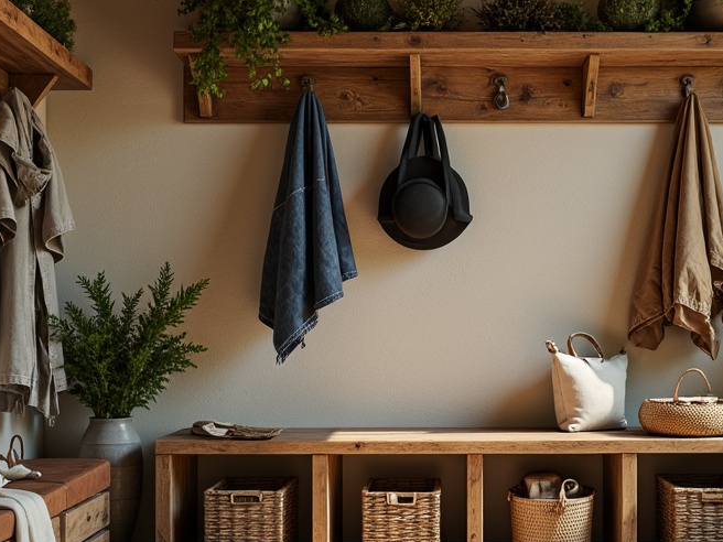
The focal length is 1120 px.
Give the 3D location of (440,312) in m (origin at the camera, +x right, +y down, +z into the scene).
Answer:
(0.32, 0.17, 4.58)

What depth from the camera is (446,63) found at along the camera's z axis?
449 centimetres

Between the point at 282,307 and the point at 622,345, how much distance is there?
139cm

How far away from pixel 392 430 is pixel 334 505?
37cm

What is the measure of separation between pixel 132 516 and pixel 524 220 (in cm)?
194

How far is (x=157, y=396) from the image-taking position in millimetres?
4642

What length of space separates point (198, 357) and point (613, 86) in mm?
2025

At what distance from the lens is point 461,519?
4.57 metres

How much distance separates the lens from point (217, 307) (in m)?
4.65

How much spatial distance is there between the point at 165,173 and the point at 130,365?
82cm

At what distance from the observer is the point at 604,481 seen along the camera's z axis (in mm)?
4516

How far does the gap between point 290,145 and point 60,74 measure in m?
0.90

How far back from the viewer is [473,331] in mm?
4579

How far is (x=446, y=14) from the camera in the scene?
430cm

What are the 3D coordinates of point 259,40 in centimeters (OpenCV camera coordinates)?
(-37, -85, 416)

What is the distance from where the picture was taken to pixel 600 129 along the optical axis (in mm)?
4543

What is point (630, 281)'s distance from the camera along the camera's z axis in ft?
14.9

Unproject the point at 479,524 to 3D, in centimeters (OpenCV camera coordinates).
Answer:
(44, 95, 419)
